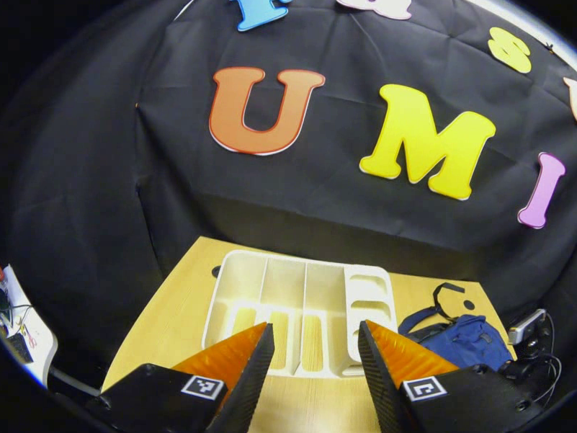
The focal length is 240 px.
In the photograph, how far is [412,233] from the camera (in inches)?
24.31

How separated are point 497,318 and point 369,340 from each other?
2.756ft

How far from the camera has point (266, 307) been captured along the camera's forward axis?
52.7 centimetres

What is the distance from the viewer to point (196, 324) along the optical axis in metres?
0.45

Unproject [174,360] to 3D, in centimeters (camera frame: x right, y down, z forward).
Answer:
(-25.7, 33.3, 34.7)

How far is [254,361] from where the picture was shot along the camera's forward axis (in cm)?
9.6

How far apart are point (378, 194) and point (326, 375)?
524 mm

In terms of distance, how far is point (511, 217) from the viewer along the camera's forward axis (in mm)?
461

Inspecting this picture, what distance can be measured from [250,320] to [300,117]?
570mm

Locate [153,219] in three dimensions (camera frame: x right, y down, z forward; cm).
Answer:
(-53.7, 0.3, 79.4)

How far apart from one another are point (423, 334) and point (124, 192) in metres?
0.98

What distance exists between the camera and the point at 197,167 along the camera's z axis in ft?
2.13

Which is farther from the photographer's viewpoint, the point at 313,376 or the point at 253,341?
the point at 313,376

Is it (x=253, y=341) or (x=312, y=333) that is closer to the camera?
(x=253, y=341)

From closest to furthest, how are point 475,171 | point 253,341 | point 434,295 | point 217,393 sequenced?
point 217,393 < point 253,341 < point 475,171 < point 434,295

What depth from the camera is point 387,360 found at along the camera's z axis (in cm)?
8.4

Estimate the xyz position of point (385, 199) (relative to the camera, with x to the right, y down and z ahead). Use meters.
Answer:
(0.261, -0.057, 0.582)

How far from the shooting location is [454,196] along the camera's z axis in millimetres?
513

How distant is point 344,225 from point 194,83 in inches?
25.65

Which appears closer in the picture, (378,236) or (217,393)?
(217,393)

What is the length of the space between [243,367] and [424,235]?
683 millimetres

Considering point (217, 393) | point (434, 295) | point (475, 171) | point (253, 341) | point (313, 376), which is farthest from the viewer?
point (434, 295)

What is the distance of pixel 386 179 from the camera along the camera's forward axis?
1.800ft
